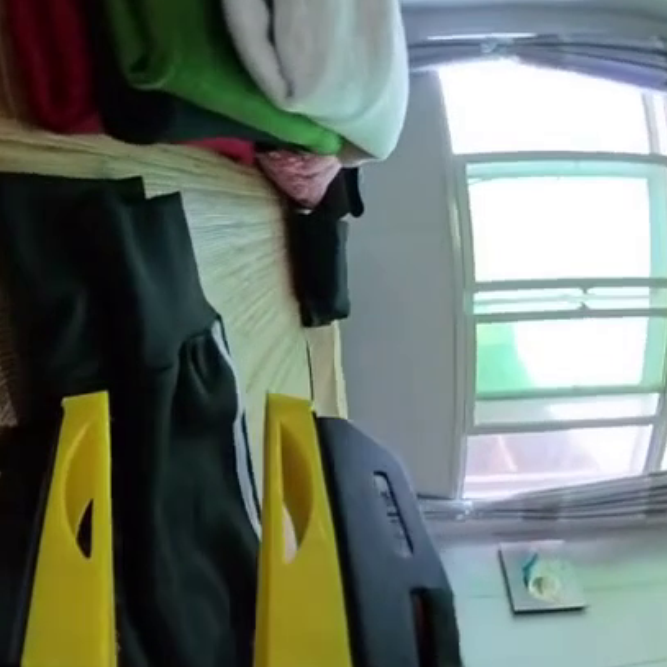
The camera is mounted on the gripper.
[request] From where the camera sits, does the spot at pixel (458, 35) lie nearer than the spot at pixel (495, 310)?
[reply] Yes
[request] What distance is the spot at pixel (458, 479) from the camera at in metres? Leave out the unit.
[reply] 3.0
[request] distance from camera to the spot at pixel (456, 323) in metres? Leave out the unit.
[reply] 2.8
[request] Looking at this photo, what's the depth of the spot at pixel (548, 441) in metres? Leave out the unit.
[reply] 3.0
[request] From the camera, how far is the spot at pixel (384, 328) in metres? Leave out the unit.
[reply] 2.8
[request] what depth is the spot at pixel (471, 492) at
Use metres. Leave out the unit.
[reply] 3.2
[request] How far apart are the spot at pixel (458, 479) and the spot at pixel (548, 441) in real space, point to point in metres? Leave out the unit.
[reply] 0.7
